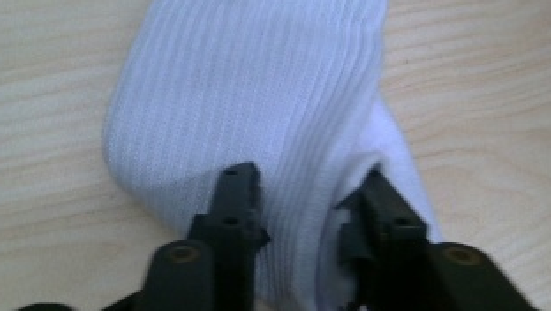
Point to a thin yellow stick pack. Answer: This photo doesn't show any thin yellow stick pack.
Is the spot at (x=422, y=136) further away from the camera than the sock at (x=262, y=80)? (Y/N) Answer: Y
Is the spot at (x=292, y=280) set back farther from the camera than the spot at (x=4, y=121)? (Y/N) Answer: N
